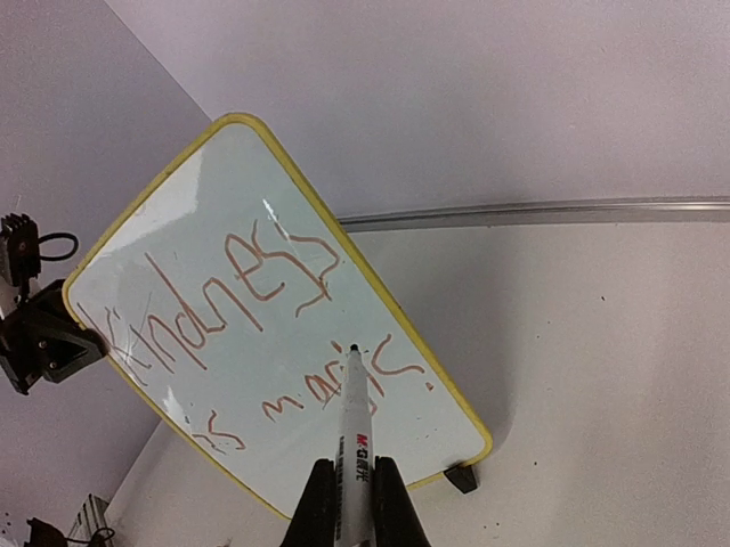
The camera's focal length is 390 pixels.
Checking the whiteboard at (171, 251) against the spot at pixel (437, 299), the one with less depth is the whiteboard at (171, 251).
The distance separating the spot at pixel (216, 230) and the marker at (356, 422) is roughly 6.5 inches.
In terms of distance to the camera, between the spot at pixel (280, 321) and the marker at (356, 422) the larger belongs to the spot at pixel (280, 321).
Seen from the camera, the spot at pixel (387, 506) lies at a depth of 2.8 inches.
